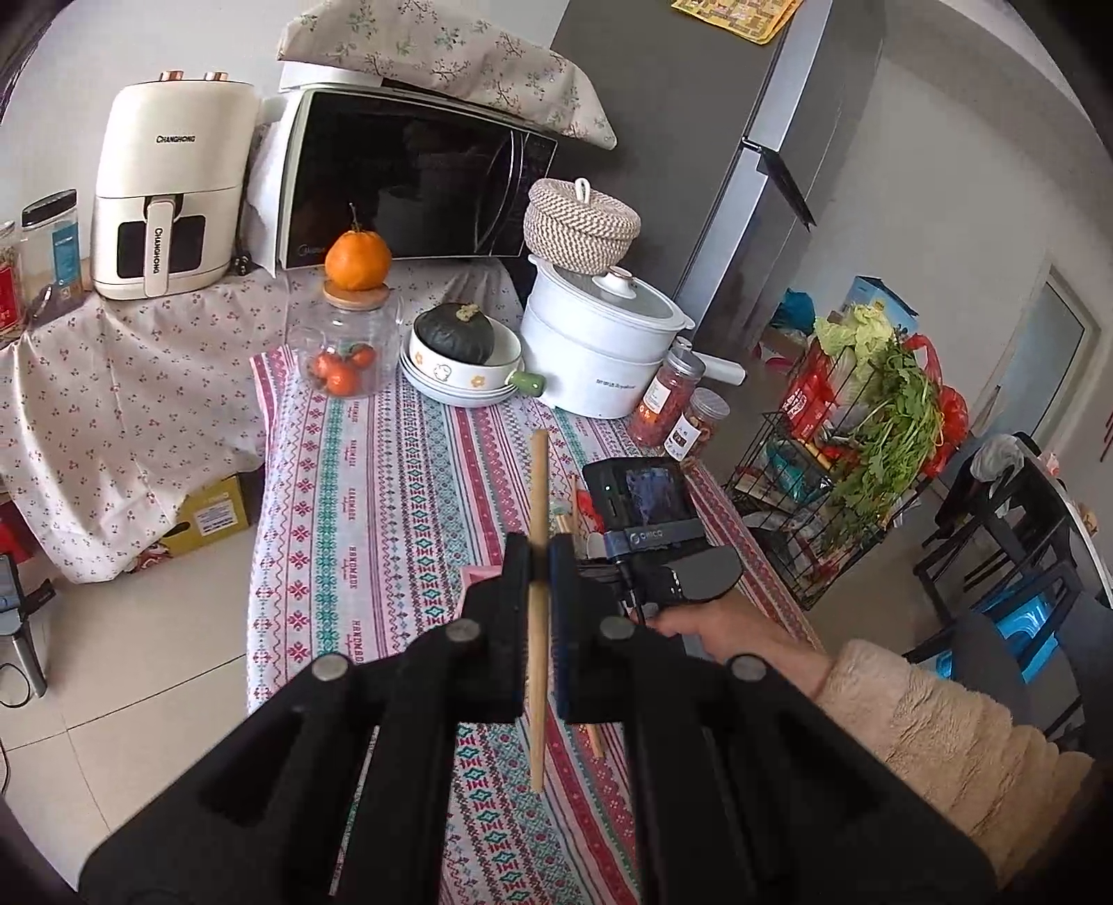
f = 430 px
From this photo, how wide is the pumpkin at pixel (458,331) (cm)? Maybe 10.0 cm.
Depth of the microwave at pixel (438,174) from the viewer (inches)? Maybe 20.8 in.
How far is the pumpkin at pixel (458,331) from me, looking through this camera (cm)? Roughly 50.5 cm.
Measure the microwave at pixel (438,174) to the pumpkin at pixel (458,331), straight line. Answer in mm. Roughly 261 mm.
